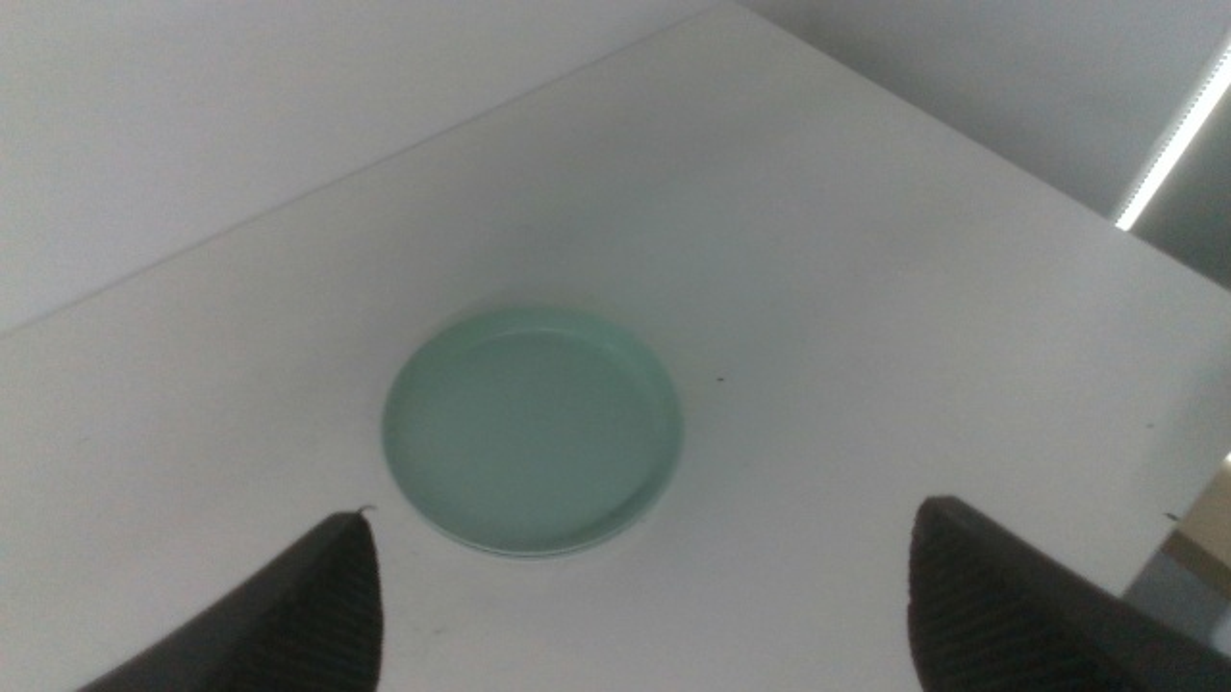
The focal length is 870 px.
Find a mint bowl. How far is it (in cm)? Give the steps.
Position in the image: (533, 433)
Edge pixels: (383, 430), (681, 430)
Apparent size = 681 - 383 = 298 px
Physical size ≈ 18.7 cm
Depth = focal length · physical size / apparent size = 870 · 18.7 / 298 = 54.6 cm
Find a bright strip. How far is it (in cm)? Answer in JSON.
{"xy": [1174, 143], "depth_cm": 75.1}
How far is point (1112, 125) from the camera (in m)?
0.79
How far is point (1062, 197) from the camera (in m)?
0.72
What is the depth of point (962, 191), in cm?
71.9
